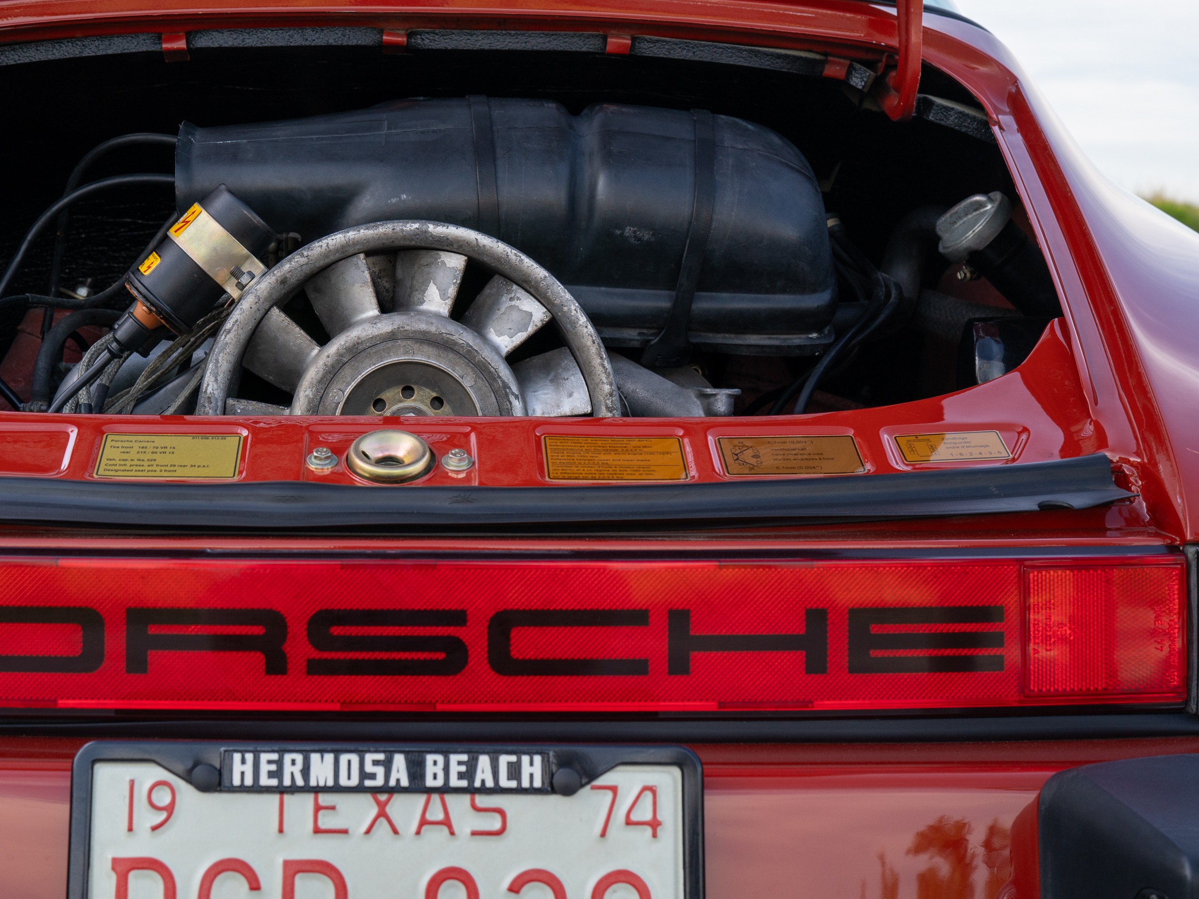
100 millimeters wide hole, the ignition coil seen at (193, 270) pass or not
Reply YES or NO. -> YES.
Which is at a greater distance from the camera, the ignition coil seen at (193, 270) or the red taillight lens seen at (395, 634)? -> ignition coil
